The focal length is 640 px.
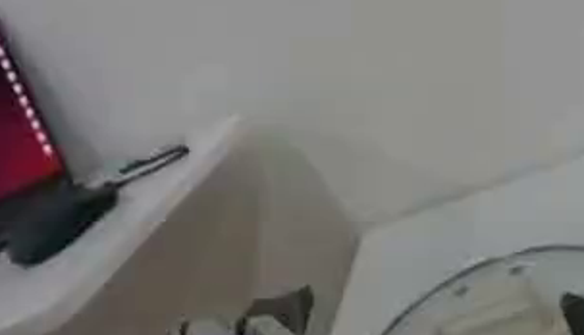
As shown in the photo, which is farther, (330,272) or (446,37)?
(330,272)

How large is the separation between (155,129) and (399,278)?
39.2 centimetres

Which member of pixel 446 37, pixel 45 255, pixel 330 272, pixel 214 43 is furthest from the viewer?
pixel 330 272

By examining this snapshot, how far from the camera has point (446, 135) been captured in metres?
0.754

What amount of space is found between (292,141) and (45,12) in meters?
0.349

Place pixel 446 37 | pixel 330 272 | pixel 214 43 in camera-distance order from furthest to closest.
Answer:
1. pixel 330 272
2. pixel 214 43
3. pixel 446 37

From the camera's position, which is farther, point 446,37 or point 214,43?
point 214,43

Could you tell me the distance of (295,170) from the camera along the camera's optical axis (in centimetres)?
84.5

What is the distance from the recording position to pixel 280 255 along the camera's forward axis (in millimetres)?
912

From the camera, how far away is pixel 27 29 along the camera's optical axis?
2.885 feet

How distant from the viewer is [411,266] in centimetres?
69.7

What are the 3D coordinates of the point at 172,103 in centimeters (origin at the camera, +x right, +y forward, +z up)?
(-14.9, 85.8, 8.4)

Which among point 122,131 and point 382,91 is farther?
point 122,131

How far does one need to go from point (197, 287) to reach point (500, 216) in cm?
48.7

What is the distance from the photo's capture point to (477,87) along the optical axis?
71.7 cm

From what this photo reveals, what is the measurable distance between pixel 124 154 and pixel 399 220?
38.5 centimetres

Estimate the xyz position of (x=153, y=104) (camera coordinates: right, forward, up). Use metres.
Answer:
(-0.175, 0.868, 0.082)

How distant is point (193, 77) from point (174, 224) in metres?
0.226

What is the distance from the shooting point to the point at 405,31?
2.352 ft

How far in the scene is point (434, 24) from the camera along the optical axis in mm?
702

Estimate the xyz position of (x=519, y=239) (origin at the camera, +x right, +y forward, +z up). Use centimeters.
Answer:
(23.2, 62.4, -7.4)

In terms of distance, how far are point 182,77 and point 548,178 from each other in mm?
470

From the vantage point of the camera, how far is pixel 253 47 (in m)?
0.788
